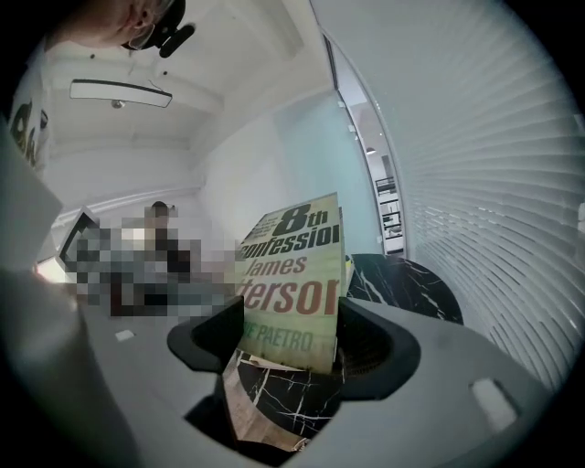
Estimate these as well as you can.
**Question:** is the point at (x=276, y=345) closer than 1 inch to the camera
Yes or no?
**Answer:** no

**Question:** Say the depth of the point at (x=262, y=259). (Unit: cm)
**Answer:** 12.7

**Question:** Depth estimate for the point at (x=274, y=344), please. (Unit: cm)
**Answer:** 6.8

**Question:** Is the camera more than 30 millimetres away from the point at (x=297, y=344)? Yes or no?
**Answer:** yes

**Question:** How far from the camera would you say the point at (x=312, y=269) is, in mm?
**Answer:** 103

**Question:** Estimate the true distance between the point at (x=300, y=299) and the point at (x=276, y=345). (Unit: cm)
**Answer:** 3.2

